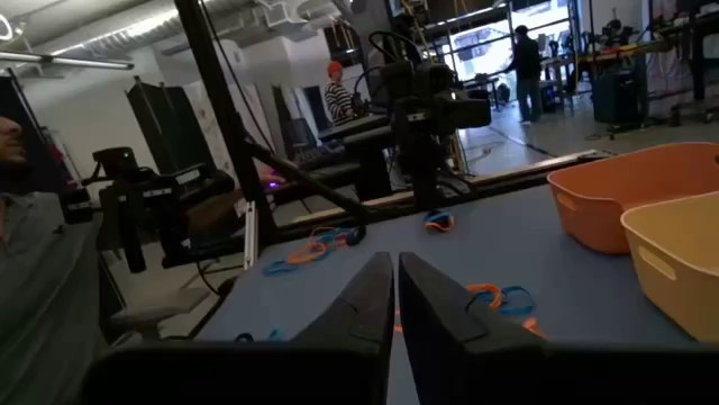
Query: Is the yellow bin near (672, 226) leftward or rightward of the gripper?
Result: right
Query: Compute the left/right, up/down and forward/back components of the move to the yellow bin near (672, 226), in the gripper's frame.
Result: 11.5 inches to the right; 3.5 inches down; 9.0 inches forward
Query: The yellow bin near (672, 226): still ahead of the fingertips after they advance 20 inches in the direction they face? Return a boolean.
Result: False
